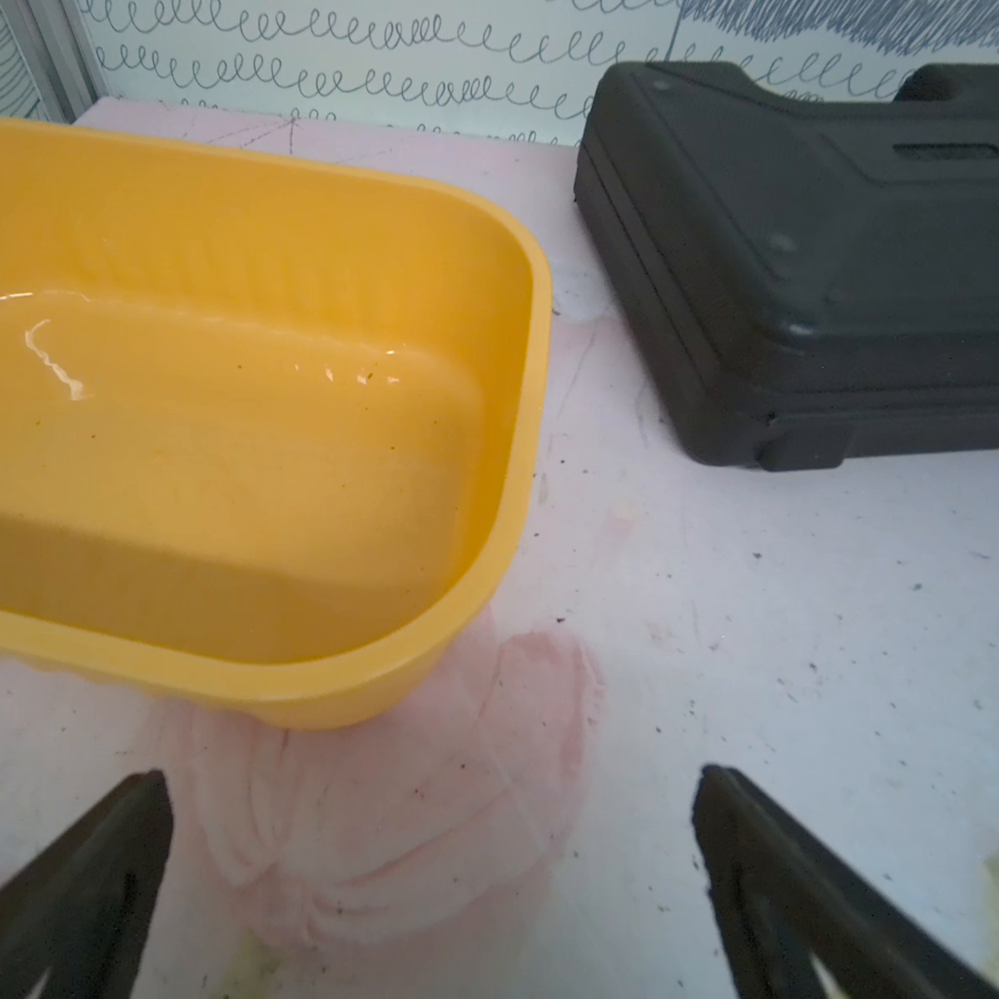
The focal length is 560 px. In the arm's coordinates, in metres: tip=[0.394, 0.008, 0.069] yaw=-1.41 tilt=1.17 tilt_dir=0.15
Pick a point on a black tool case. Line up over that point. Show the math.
Black tool case: pixel (950, 268)
Where the gripper would land: (430, 861)
Gap right in the picture ≈ 0.159 m
Gap up in the picture ≈ 0.134 m
Picture right, in the arm's axes = (cos(yaw), sin(yaw)) = (cos(-1.41), sin(-1.41)) = (0.160, -0.987)
Picture up, in the arm's axes = (-sin(yaw), cos(yaw)) = (0.987, 0.160)
Move = gap right * picture right + gap up * picture up = 0.159 * (0.160, -0.987) + 0.134 * (0.987, 0.160) = (0.158, -0.135) m
Target = tip + move = (0.394, 0.008) + (0.158, -0.135) = (0.552, -0.127) m
Length of the move = sqrt(0.158^2 + (-0.135)^2) = 0.208 m
Lined up before the move (within 0.02 m)? 0.208 >= 0.02, so no
